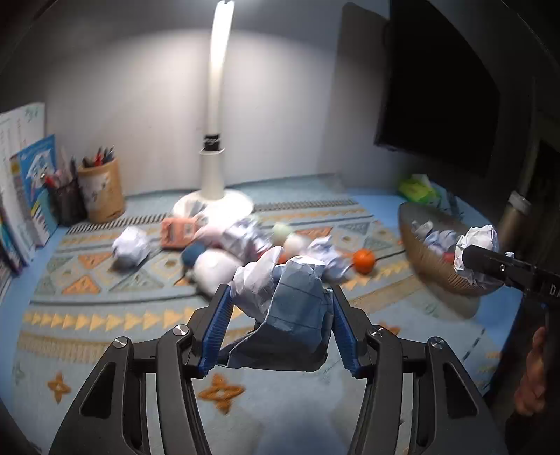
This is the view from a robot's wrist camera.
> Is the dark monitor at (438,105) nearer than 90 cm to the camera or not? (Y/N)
Y
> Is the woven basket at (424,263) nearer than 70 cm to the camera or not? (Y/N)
Y
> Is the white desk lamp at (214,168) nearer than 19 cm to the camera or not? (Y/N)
N
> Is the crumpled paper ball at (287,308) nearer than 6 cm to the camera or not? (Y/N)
N
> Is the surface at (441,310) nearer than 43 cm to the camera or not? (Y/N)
Y
